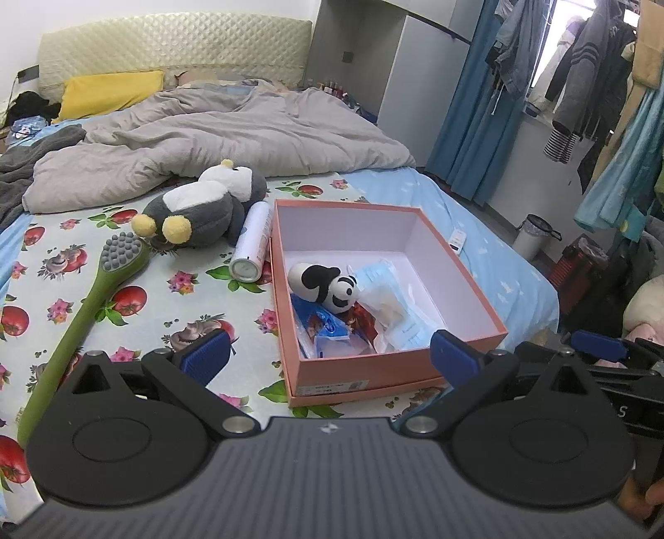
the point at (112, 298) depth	0.44m.
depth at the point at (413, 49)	1.70m.
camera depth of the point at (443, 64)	1.89m.
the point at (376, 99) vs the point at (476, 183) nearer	The point at (376, 99).
